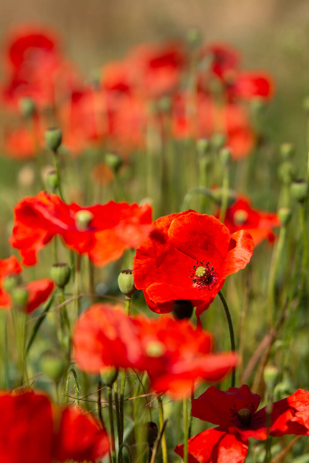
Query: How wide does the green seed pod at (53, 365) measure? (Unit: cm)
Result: 1.2 cm
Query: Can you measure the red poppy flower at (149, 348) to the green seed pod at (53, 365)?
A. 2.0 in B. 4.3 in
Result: A
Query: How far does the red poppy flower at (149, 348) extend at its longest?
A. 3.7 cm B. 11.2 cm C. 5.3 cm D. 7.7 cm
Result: D
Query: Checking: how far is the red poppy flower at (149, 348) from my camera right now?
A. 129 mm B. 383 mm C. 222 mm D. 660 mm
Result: B
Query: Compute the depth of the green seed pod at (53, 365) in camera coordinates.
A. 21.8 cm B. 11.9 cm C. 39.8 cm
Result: C
